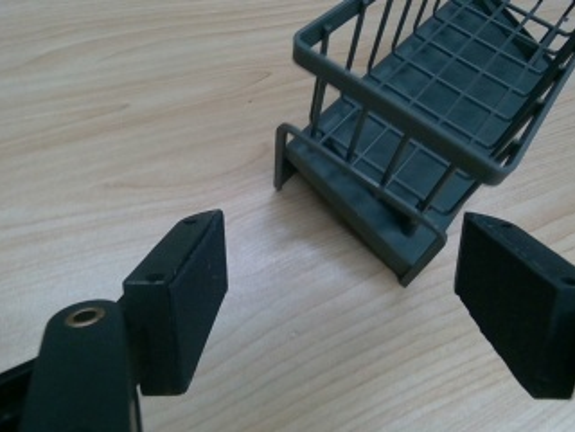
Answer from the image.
**Question:** The surface at [65, 110]: more than 20 cm from the lens or not? Return JSON.
**Answer:** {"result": true}

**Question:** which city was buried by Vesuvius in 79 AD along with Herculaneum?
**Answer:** Pompeii

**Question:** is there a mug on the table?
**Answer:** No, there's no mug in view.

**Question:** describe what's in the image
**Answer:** A dark wire basket with a tray under it sits on a light wood-grain surface, with two black gripper fingers in the foreground.

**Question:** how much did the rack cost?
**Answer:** Can't tell from the photo

